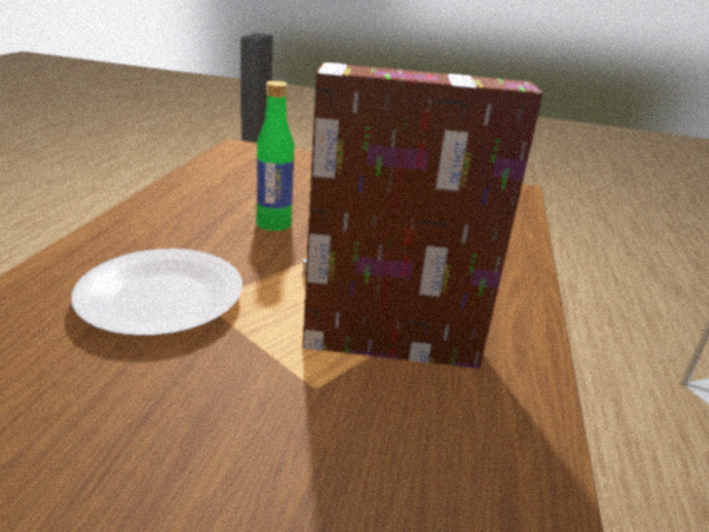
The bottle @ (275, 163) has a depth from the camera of 86.4 centimetres.
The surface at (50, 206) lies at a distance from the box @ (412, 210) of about 243.8 centimetres.
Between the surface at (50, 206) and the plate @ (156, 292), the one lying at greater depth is the surface at (50, 206).
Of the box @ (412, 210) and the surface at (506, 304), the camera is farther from the surface at (506, 304).
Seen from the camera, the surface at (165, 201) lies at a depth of 98.9 centimetres.
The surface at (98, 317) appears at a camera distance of 65.1 centimetres.
